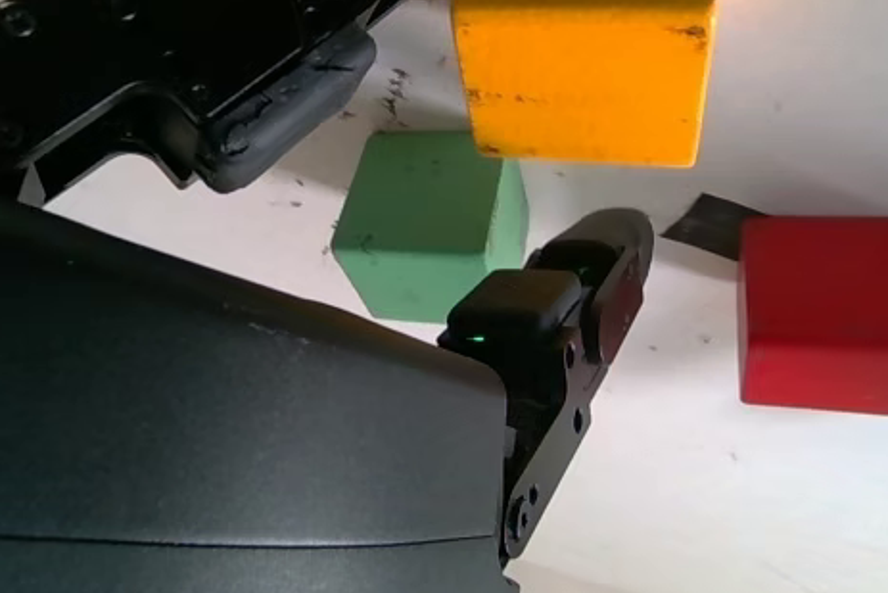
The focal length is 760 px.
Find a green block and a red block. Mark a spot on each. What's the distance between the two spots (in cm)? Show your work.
Green block: at (434, 217), depth ~ 22.5 cm
Red block: at (835, 336), depth ~ 21.5 cm
Gap in the image plane ~ 12.0 cm
Depth gap = 22.5 - 21.5 = 1.0 cm
Distance = sqrt(gap in the image plane**2 + depth gap**2) = sqrt(12.0**2 + 1.0**2) = 12.0 cm
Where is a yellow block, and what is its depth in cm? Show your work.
Location: (584, 12)
Edges: (453, 17), (712, 17)
Apparent size = 712 - 453 = 259 px
True size ~ 4.9 cm
Distance = focal length * true size / apparent size = 760 * 4.9 / 259 = 14.4 cm
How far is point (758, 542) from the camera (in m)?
0.513
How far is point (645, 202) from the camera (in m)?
0.254
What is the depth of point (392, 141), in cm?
24.8
